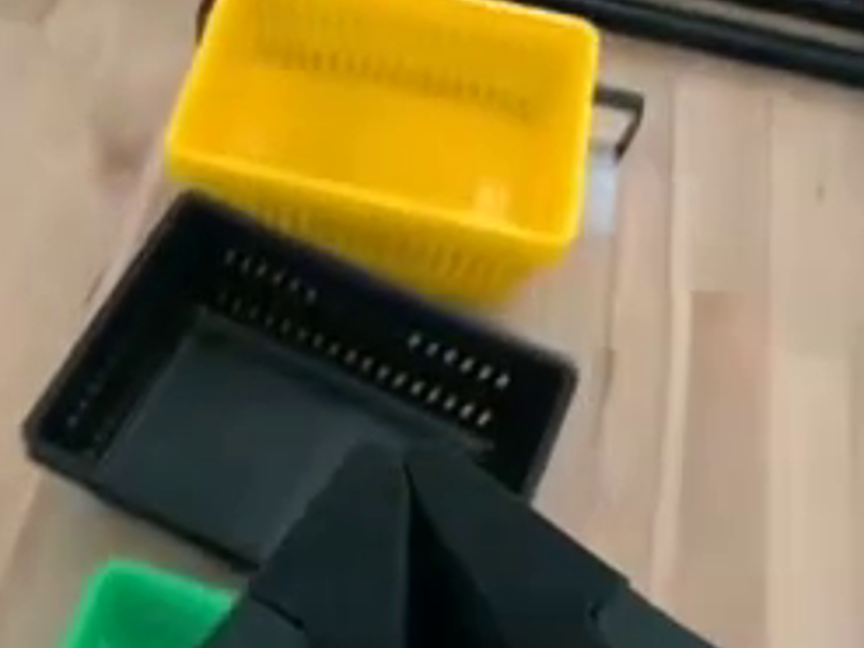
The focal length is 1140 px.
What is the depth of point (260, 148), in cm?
47.9
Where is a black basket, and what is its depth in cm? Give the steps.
Location: (253, 362)
Edge pixels: (234, 560), (362, 272)
Size in the image = √((362 − 234)² + (560 − 272)²) = 315 px
True size ≈ 11.2 cm
Distance = focal length × true size / size in the image = 1140 × 11.2 / 315 = 40.5 cm
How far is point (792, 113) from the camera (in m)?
0.75
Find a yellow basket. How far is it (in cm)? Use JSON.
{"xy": [386, 96], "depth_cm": 50.9}
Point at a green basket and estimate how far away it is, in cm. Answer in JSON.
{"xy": [152, 611], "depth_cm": 33.7}
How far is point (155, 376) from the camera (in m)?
0.44
